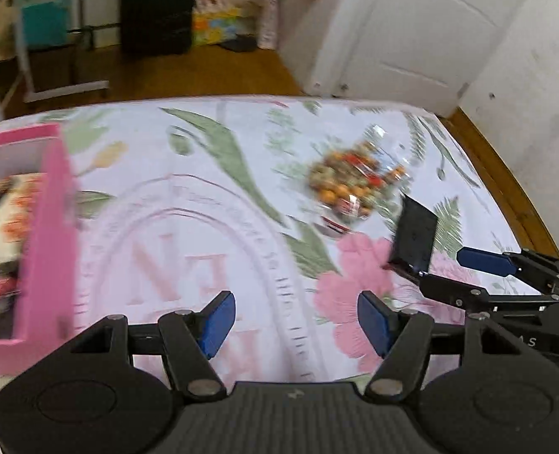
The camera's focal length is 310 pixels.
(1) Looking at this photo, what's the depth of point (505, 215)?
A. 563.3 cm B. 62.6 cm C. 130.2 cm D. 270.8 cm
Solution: C. 130.2 cm
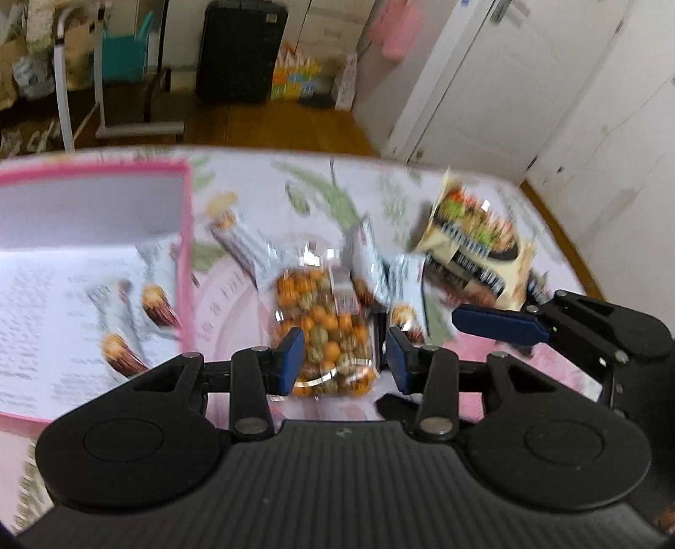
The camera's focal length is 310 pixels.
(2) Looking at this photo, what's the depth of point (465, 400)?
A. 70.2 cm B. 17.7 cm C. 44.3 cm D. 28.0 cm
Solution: D. 28.0 cm
